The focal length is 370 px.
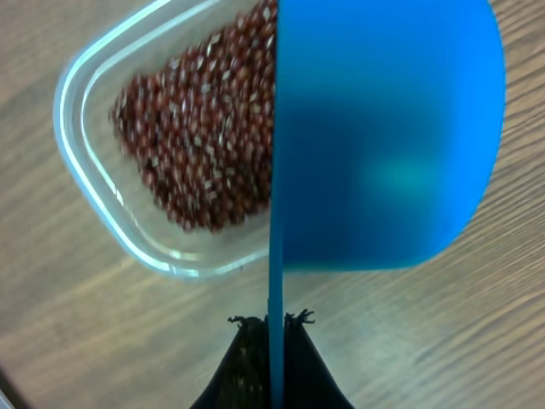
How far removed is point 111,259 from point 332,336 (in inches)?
6.17

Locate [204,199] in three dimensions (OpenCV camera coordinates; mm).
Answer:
(-36, -3, 201)

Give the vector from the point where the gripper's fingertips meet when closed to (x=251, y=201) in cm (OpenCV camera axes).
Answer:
(-1.4, -3.6, 10.7)

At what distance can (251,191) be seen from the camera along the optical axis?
0.202 m

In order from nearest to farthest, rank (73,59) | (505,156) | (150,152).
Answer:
(150,152) < (73,59) < (505,156)

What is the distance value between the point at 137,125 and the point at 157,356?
0.156 m

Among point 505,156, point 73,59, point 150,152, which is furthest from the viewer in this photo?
point 505,156

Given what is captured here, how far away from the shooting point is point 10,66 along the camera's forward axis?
0.214 metres

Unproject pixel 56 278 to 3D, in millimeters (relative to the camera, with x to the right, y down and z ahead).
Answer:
(-138, 47, 237)

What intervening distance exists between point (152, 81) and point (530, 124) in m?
0.239

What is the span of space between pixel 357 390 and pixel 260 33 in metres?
0.245

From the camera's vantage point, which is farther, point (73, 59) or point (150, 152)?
point (73, 59)

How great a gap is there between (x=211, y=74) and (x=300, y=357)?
0.516 ft

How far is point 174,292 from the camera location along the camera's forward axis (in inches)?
9.61

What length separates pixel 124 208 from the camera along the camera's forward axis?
165 mm

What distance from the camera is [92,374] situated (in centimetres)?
25.0

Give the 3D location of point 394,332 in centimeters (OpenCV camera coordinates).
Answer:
(8.7, 9.1, 26.0)

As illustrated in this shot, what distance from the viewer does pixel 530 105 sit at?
23.7cm

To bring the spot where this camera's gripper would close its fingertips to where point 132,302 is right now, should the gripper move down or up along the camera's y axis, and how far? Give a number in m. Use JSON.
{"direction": "down", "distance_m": 0.030}

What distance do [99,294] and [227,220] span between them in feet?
0.358

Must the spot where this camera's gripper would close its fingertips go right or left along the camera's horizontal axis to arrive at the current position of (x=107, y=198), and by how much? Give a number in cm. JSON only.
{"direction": "left", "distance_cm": 7.4}

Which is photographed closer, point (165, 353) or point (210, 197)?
point (210, 197)

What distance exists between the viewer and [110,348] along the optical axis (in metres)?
0.248

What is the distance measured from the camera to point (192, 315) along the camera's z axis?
24.8cm

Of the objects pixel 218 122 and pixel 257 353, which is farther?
pixel 218 122

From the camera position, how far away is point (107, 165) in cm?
16.8

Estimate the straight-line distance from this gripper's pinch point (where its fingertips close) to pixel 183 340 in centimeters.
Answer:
17.7
